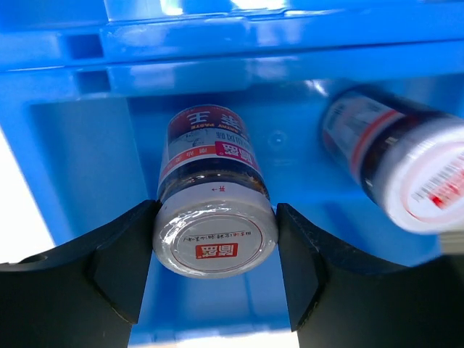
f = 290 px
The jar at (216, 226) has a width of 5.0 cm.
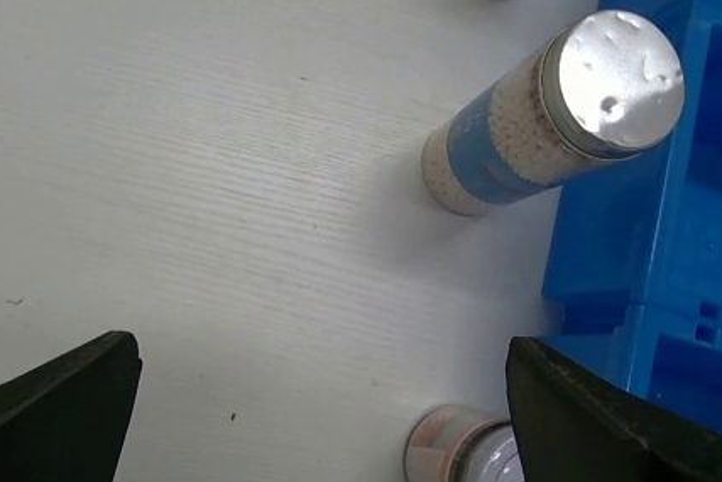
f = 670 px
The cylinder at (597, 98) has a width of 5.0 cm.
